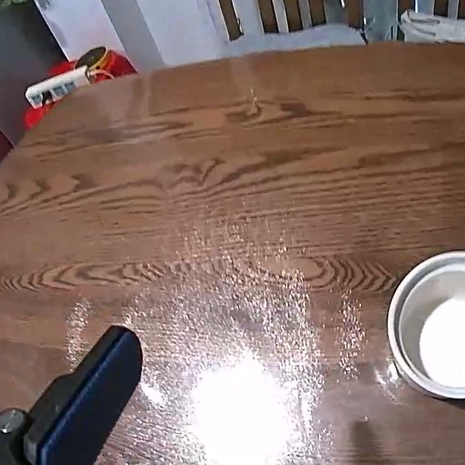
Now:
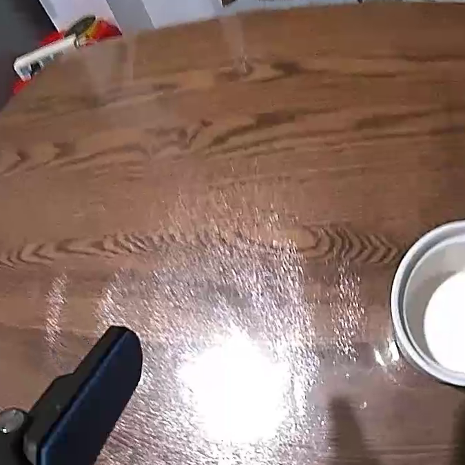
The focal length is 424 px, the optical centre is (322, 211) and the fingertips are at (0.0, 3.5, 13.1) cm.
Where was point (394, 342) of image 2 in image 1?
[392, 362]
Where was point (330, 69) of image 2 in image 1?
[334, 110]
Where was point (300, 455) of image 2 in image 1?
[306, 464]
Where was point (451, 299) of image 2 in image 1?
[444, 322]
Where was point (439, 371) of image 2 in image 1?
[434, 387]
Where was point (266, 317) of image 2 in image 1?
[276, 340]
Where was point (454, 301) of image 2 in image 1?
[446, 324]
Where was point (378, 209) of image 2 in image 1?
[379, 241]
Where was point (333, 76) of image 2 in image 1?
[337, 117]
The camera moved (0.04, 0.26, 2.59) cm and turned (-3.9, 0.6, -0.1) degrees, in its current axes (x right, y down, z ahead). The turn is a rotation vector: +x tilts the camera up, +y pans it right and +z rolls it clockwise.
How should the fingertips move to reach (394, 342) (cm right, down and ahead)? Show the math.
Match in image 1: (392, 362)
Lens distortion: too large to triangulate
Depth ≈ 24.3 cm
Right of the camera ≈ 4.3 cm
Down from the camera ≈ 7.9 cm
From the fingertips = (right, down, depth) − fingertips = (4.3, 7.9, 24.3) − (0.0, 3.5, 13.1) = (4.3, 4.4, 11.2) cm
Would the fingertips close on that exact spot? no
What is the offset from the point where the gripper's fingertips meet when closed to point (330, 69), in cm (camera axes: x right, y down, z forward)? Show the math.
Match in image 1: (334, 110)
Lens distortion: too large to triangulate
Depth ≈ 34.9 cm
Right of the camera ≈ 0.7 cm
Down from the camera ≈ -12.1 cm
From the fingertips = (right, down, depth) − fingertips = (0.7, -12.1, 34.9) − (0.0, 3.5, 13.1) = (0.7, -15.6, 21.8) cm
Would the fingertips close on that exact spot? no
